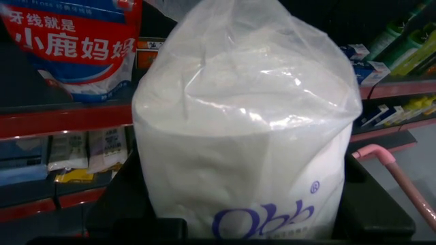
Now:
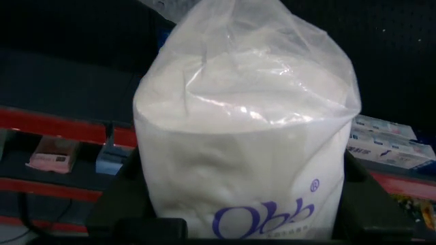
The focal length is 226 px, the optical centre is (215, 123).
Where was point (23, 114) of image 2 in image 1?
out of view
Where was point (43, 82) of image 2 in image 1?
out of view
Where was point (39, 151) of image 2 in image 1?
out of view
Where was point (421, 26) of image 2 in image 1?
out of view
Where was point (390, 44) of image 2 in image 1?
out of view
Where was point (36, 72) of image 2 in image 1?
out of view
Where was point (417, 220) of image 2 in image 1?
hidden
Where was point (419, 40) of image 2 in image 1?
out of view
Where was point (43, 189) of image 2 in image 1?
out of view
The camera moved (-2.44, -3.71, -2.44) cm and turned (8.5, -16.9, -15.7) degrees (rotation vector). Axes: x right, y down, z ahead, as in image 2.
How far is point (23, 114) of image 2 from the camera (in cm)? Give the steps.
Match in image 1: out of view, so can't triangulate
Depth ~ 40.5 cm
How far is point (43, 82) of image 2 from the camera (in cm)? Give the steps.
Match in image 1: out of view, so can't triangulate
Depth ~ 44.7 cm
